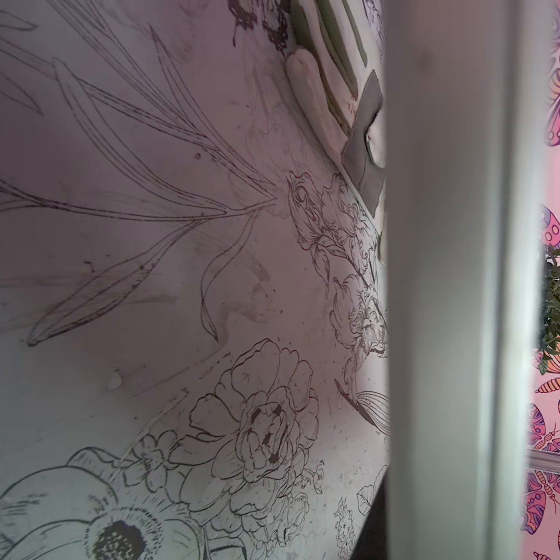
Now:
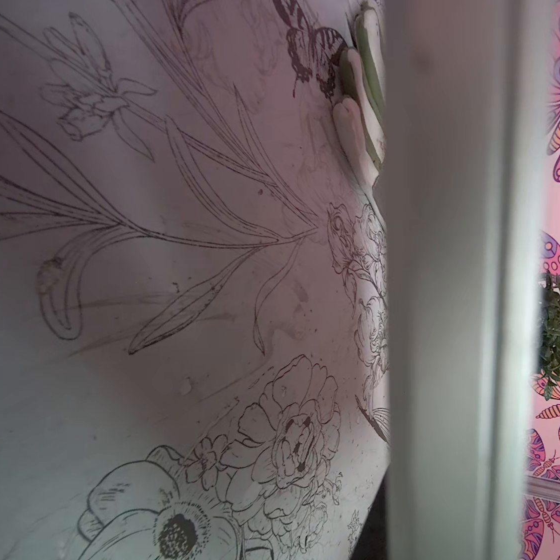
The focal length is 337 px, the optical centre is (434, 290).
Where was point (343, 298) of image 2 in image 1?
[313, 277]
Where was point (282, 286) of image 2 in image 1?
[235, 263]
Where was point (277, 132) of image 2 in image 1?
[215, 86]
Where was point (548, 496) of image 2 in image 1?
[550, 469]
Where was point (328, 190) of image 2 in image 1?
[286, 156]
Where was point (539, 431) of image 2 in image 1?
[538, 405]
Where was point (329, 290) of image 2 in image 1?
[295, 268]
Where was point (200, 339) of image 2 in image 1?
[129, 325]
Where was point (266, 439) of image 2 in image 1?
[227, 432]
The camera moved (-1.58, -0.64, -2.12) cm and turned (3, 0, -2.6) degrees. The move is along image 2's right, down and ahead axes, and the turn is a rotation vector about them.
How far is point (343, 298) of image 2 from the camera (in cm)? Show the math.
Match in image 1: (313, 277)
Lens distortion: small
Without the rotation = (313, 277) rotated by (-3, 0, 2.6) degrees = (313, 289)
Parallax in x = 313 - 343 = -30 px
Pixels from centre = 313 - 434 = -121 px
Depth = (focal length * move right - pixels from centre * move ahead) / parallax = (337 * (-1.58) - (-121) * (-2.12)) / (-30) = (-532.46 - 256.52) / (-30) = -788.98 / (-30) = 26.3 cm
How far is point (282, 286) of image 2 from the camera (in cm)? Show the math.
Match in image 1: (235, 263)
Lens distortion: small
Without the rotation = (235, 263) rotated by (-3, 0, 2.6) degrees = (237, 272)
Parallax in x = 237 - 282 = -45 px
Pixels from centre = 237 - 434 = -197 px
Depth = (focal length * move right - pixels from centre * move ahead) / parallax = (337 * (-1.58) - (-197) * (-2.12)) / (-45) = (-532.46 - 417.64) / (-45) = -950.1 / (-45) = 21.1 cm
